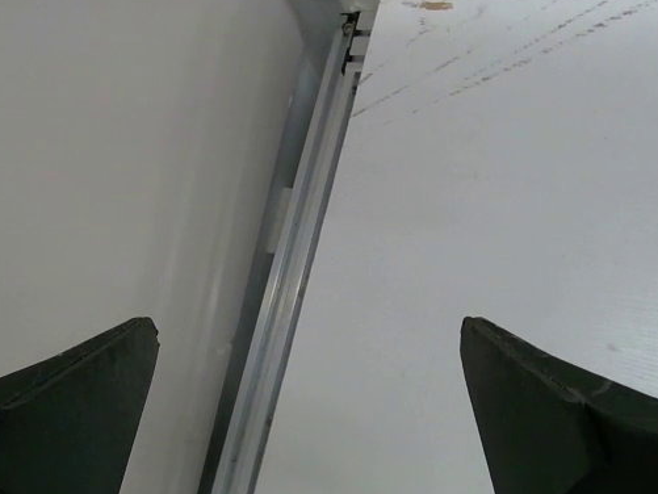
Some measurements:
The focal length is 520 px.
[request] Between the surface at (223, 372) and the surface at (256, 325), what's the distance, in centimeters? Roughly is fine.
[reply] 6 cm
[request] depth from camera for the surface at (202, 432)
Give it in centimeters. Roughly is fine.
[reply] 49 cm
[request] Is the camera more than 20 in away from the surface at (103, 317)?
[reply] nope
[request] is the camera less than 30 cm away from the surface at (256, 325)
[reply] nope
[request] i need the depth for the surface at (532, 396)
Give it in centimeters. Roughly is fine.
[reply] 10 cm
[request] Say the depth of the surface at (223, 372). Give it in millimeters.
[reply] 519 mm
